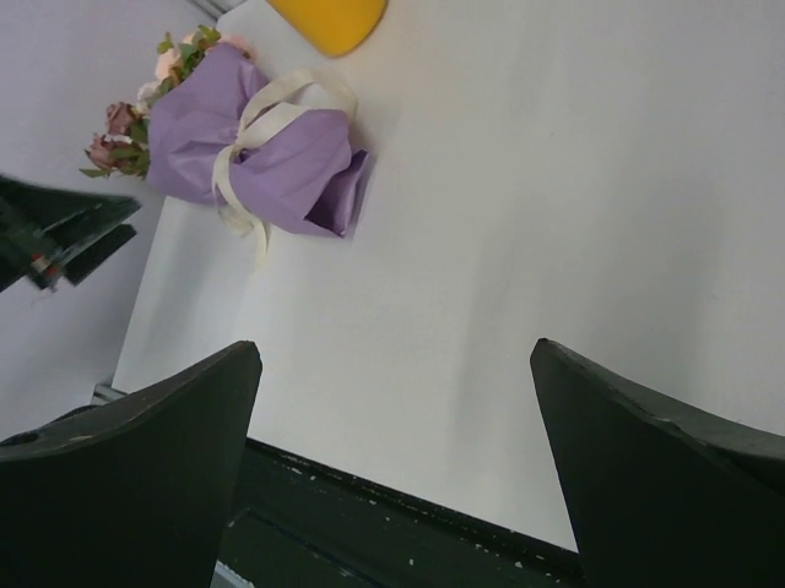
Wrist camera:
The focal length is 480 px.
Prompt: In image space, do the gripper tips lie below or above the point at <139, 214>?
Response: The gripper tips appear below the point at <139, 214> in the camera image.

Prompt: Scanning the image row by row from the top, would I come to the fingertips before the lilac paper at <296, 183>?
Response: No.

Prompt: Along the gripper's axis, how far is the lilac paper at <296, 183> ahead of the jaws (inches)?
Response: Something like 11.8 in.

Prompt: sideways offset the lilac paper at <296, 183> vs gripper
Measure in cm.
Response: For the lilac paper at <296, 183>: 9.8 cm left.

